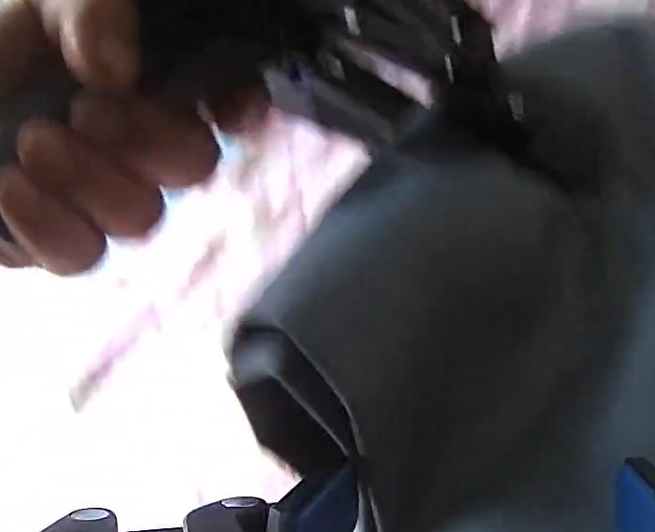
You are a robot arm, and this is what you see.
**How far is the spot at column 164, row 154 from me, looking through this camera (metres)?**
The spot at column 164, row 154 has a depth from the camera of 0.200 meters.

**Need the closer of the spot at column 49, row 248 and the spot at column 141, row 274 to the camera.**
Of the spot at column 141, row 274 and the spot at column 49, row 248, the one nearer the lens is the spot at column 49, row 248.

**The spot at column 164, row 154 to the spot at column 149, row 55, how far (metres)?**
The vector from the spot at column 164, row 154 to the spot at column 149, row 55 has a length of 0.031 meters.

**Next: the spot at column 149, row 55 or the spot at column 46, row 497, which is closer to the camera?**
In this photo, of the spot at column 149, row 55 and the spot at column 46, row 497, the one closer to the camera is the spot at column 149, row 55.

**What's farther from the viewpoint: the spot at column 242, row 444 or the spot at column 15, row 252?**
Ranking the spot at column 242, row 444 and the spot at column 15, row 252 by depth, the farther comes out as the spot at column 242, row 444.

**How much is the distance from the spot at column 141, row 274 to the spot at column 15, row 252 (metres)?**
The segment joining the spot at column 141, row 274 and the spot at column 15, row 252 has a length of 0.290 meters.

